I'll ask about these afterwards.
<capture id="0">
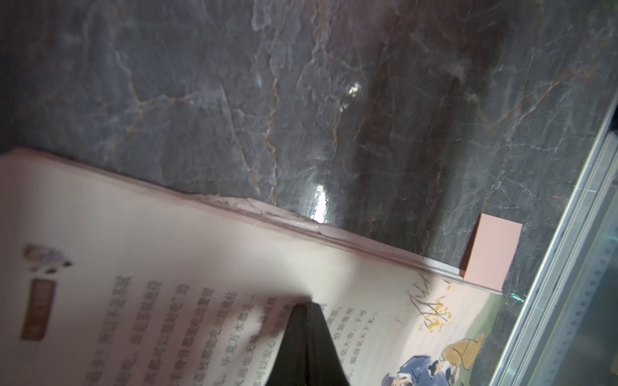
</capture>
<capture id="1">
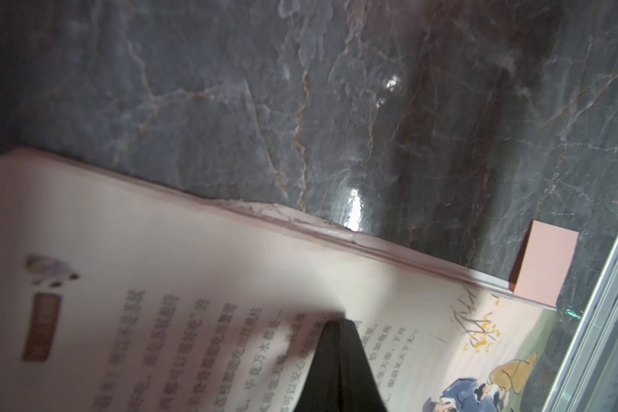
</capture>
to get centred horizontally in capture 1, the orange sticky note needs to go left.
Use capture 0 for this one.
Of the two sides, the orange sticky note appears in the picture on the right.
